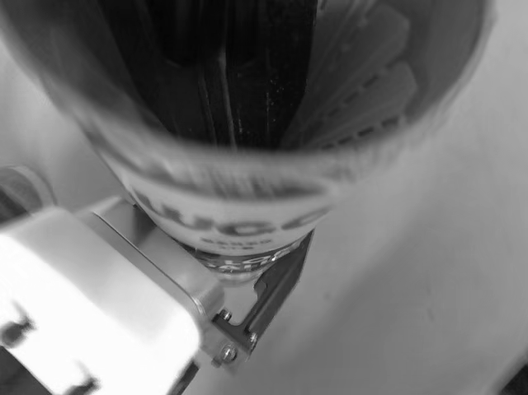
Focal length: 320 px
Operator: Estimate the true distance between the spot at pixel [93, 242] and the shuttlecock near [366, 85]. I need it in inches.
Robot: 2.6 inches
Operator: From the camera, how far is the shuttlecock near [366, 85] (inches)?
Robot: 2.8 inches
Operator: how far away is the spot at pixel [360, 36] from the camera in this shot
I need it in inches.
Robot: 2.8 inches
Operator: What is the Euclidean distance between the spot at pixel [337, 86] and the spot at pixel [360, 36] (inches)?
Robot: 0.5 inches
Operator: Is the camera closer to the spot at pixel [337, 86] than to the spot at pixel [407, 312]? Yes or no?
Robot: yes
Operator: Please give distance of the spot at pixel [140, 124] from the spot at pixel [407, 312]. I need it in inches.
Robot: 7.5 inches
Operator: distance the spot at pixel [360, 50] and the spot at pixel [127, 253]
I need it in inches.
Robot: 2.7 inches
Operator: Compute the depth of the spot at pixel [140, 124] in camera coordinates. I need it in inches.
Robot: 2.1 inches
